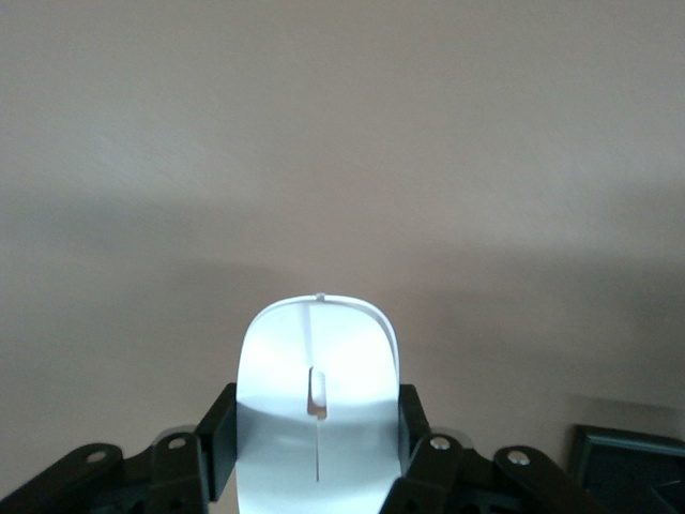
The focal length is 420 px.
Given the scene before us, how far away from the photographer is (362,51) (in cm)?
25.0

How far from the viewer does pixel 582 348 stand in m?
0.263

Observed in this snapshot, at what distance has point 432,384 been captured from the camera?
0.889 feet

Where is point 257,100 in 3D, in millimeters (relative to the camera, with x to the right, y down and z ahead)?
(-55, -100, 256)

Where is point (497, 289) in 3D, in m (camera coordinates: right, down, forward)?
(0.096, 0.018, 0.262)

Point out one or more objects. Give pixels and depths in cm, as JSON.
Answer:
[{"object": "white mouse", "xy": [317, 418], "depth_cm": 13.4}]

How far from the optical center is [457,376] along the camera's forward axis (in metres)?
0.269

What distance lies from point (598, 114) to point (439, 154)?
0.098 metres

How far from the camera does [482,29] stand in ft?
0.803

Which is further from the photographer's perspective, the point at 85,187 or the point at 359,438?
the point at 85,187

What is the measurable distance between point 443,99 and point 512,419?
209 millimetres

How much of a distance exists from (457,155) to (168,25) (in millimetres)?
195

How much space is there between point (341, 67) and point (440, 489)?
23.4 centimetres

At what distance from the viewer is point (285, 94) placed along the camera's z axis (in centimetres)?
25.5

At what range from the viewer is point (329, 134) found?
0.256 metres

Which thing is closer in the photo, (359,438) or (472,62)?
(359,438)

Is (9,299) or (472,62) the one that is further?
(9,299)

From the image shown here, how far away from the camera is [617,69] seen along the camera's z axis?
0.798 ft
